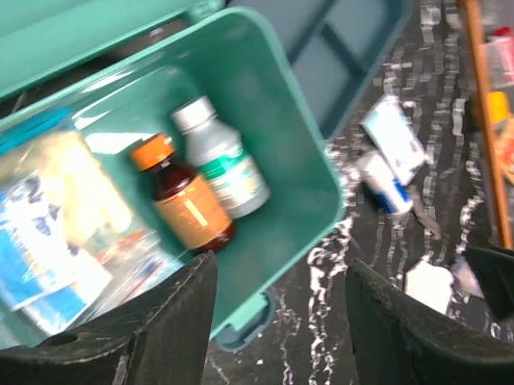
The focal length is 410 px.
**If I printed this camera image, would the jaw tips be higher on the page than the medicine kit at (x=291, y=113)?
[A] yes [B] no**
[B] no

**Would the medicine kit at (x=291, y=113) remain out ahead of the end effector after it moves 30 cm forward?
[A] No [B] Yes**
[A] No

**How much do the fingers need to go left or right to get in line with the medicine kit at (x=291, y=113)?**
right by 0.6 cm

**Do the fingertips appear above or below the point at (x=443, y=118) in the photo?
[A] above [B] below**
[B] below

